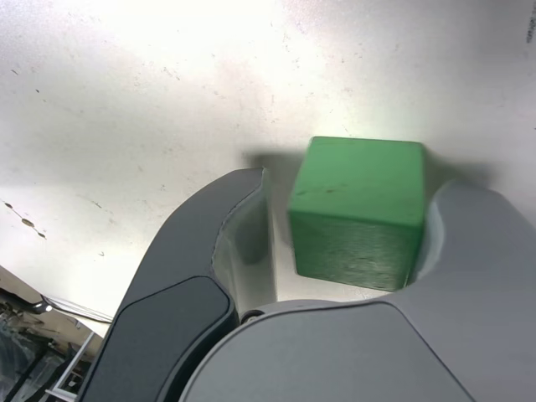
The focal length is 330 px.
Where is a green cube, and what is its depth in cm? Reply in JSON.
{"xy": [360, 210], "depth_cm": 9.5}
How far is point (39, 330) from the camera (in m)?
4.161
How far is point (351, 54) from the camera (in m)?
0.102
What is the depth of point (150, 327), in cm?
6.6
